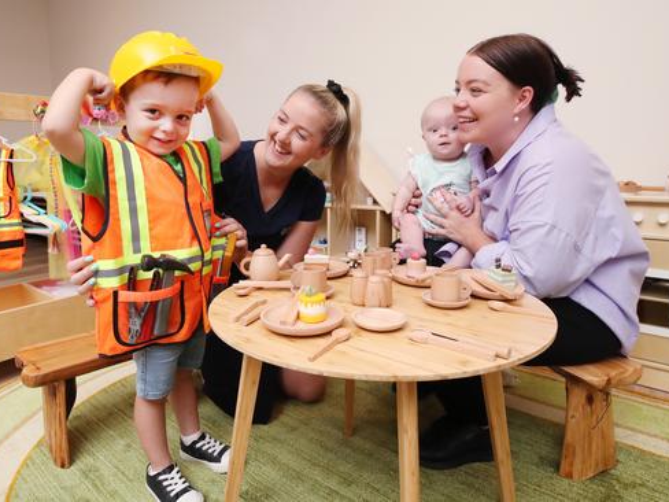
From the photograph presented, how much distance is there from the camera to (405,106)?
9.92 feet

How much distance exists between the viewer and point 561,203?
1.35 meters

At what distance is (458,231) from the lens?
167cm

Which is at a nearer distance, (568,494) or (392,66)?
(568,494)

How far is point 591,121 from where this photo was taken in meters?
2.46

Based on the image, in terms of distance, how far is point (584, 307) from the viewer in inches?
58.1

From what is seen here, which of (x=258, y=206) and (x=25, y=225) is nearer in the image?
(x=258, y=206)

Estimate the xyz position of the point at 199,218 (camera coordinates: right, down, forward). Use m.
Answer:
(-0.38, -0.09, 1.37)

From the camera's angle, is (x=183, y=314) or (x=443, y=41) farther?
(x=443, y=41)

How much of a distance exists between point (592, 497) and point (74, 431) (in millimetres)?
1788

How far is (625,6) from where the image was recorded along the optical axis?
228 centimetres

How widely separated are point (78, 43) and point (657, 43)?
5585mm

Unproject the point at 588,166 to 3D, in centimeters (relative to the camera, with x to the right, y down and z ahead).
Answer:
(72, -24, 141)

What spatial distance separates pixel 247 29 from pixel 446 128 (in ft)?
7.88

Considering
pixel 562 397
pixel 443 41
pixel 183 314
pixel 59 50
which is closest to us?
pixel 183 314

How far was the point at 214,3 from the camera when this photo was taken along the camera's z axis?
3892mm

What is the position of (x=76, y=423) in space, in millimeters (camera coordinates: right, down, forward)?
(-1008, 671, 1873)

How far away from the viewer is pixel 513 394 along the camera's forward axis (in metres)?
2.17

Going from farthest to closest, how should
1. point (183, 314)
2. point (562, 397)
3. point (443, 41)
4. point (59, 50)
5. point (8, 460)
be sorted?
point (59, 50), point (443, 41), point (562, 397), point (8, 460), point (183, 314)

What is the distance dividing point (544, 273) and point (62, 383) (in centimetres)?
152

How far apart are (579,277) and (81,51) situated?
19.2 ft

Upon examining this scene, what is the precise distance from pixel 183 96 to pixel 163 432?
0.99 meters

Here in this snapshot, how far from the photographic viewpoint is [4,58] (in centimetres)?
564
